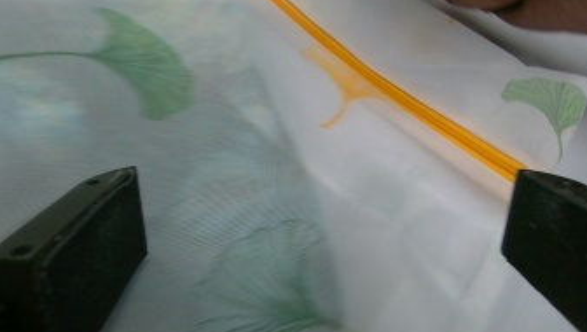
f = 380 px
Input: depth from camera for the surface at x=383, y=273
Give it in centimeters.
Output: roughly 13.4 centimeters
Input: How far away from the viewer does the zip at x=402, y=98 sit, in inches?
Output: roughly 7.6 inches
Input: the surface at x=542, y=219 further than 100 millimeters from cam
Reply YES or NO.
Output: NO
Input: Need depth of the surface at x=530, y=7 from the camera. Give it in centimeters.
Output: roughly 22.3 centimeters
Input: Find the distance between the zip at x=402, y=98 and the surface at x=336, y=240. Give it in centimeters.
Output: roughly 9.3 centimeters
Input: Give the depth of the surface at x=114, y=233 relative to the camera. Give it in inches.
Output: roughly 3.2 inches
